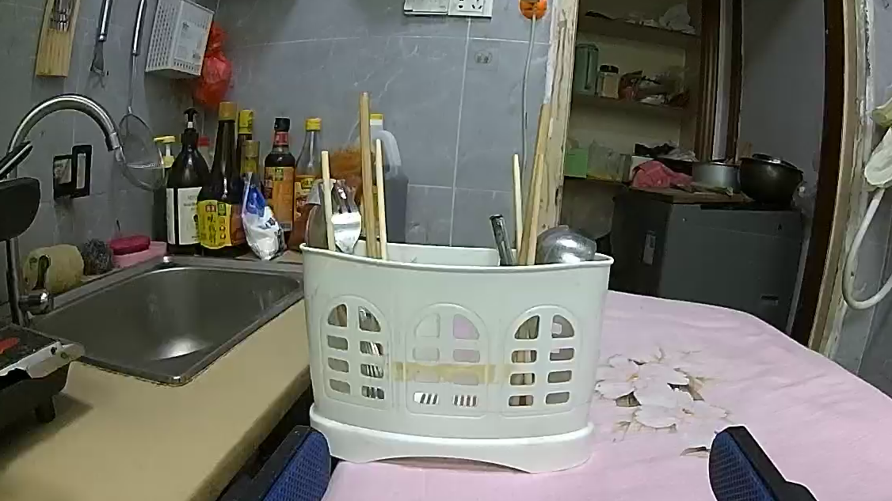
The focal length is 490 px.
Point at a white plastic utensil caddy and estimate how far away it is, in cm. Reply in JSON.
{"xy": [457, 352], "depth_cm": 26.2}
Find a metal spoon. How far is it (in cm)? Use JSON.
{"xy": [566, 245], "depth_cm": 31.2}
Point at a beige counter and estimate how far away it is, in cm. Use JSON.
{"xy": [116, 443], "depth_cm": 22.5}
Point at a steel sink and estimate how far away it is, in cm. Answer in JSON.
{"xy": [172, 316], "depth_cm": 65.8}
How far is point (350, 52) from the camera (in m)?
0.83
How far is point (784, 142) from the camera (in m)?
1.46
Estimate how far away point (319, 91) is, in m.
0.85
